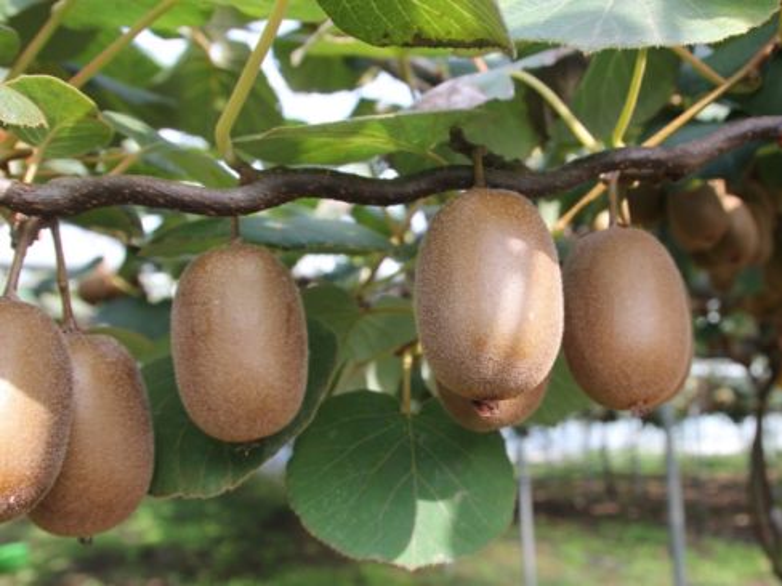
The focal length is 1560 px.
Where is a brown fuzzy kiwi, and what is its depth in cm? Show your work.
Position in the image: (489, 295)
Opposite edges: (486, 189), (492, 397)
Span in pixels = √((492 - 486)² + (397 - 189)²) = 208 px
Real span ≈ 6.5 cm
Depth = focal length × real span / span in pixels = 1560 × 6.5 / 208 = 48.8 cm
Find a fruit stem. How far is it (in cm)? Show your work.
Position in the image: (63, 279)
Opposite edges: (53, 220), (71, 330)
Span in pixels = √((71 - 53)² + (330 - 220)²) = 111 px
Real span ≈ 3.7 cm
Depth = focal length × real span / span in pixels = 1560 × 3.7 / 111 = 52.0 cm
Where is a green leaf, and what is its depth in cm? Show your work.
Position in the image: (266, 234)
Opposite edges: (141, 250), (382, 237)
Span in pixels = √((382 - 141)² + (250 - 237)²) = 241 px
Real span ≈ 9.5 cm
Depth = focal length × real span / span in pixels = 1560 × 9.5 / 241 = 61.5 cm
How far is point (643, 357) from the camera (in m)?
0.515
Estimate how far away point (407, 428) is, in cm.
60.1
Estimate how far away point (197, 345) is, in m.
0.502
